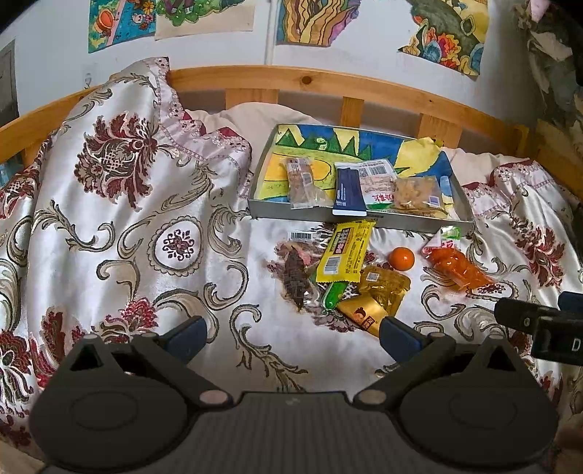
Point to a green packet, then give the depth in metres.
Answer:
[333, 295], 0.286 metres

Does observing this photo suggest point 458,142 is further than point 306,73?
Yes

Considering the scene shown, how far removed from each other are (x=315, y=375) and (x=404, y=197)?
298mm

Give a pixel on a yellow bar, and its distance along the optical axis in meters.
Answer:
(344, 253), 0.314 meters

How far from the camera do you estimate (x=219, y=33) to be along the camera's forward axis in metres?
0.468

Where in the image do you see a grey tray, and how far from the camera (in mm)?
(357, 218), 366 mm

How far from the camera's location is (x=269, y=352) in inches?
8.90

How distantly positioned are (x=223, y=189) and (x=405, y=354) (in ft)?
1.086

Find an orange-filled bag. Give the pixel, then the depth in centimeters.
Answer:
(457, 268), 30.9 centimeters

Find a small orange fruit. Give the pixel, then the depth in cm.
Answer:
(400,258), 33.2 cm

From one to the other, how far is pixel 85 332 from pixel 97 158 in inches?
9.40

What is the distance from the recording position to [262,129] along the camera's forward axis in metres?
0.507

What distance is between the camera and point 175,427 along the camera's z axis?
0.045 metres

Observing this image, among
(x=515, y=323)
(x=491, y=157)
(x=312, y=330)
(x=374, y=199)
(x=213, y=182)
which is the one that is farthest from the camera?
(x=491, y=157)

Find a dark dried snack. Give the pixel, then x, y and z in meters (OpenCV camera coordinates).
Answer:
(293, 272), at (0.000, 0.022, 0.314)

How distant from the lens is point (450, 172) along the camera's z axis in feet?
1.441

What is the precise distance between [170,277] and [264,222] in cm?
18.2

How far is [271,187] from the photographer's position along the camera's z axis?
0.447 m

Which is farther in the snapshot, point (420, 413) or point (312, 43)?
point (312, 43)

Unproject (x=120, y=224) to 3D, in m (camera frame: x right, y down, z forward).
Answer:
(-0.213, -0.035, 0.282)

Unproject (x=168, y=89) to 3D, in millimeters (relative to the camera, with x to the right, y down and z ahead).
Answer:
(-248, -327, 424)

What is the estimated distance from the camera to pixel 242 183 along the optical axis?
0.429 metres

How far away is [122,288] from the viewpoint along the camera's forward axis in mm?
228
